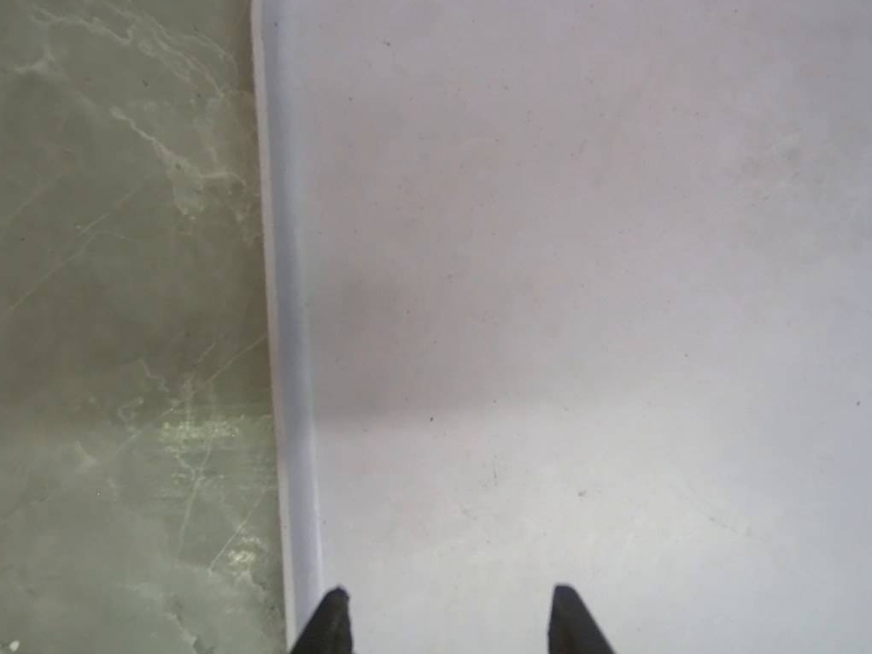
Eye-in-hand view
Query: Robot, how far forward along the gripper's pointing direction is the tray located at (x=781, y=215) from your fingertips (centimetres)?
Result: 11.7 cm
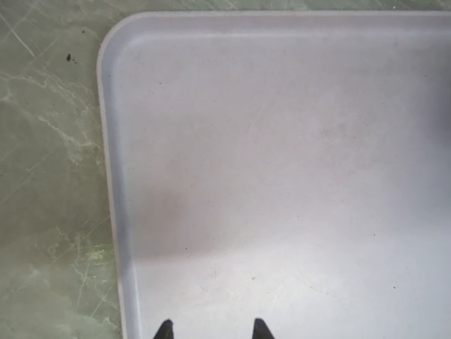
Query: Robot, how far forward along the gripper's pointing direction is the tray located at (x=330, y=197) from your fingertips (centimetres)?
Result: 9.8 cm
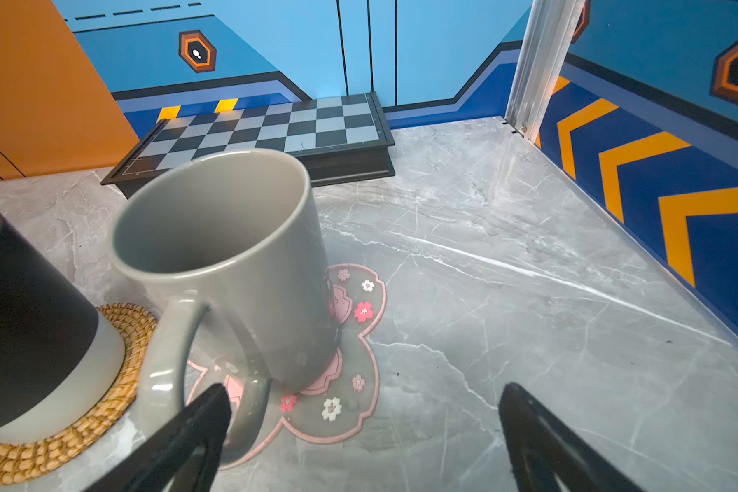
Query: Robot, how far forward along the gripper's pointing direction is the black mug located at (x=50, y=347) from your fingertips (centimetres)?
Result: 4.5 cm
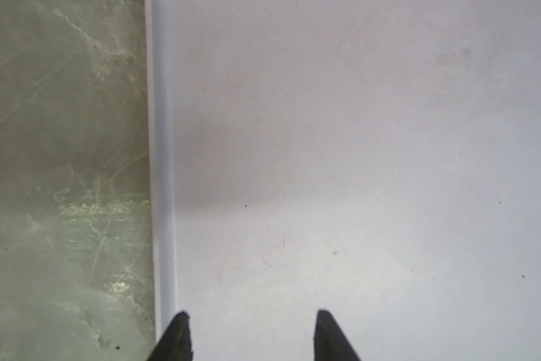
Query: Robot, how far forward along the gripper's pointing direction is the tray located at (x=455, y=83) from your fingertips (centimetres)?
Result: 11.7 cm
